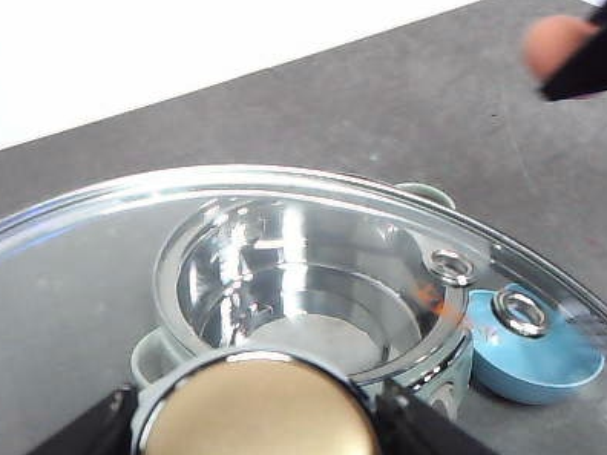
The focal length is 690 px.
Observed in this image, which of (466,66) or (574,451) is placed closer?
(574,451)

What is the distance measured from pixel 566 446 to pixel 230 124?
0.57 meters

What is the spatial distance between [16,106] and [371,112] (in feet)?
1.50

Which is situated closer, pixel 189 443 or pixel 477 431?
pixel 189 443

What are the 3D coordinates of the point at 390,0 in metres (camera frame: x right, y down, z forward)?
(0.132, -0.348, 1.105)

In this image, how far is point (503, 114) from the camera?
930 mm

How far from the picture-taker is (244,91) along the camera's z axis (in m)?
0.99

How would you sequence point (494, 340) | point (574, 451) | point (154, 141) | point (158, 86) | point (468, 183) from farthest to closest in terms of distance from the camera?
point (158, 86) → point (154, 141) → point (468, 183) → point (494, 340) → point (574, 451)

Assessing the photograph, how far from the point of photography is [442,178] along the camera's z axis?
82.7 centimetres

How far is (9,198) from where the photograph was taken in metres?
0.81

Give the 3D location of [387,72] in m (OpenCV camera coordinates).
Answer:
(0.119, -0.221, 1.021)

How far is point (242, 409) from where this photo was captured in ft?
0.35

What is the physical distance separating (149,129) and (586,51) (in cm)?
62.8

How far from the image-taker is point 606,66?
0.41 metres

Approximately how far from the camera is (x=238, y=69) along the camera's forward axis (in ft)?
3.36

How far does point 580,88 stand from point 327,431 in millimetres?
377

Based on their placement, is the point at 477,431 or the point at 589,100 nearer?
the point at 477,431

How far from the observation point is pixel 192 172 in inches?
8.66

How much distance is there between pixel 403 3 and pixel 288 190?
0.97 metres

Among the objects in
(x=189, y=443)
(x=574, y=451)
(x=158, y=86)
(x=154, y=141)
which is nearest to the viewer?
(x=189, y=443)

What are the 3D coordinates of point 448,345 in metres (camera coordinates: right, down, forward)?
(0.094, 0.077, 0.457)

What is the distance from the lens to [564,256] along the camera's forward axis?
72.4 cm

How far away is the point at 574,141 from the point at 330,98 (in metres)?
0.31
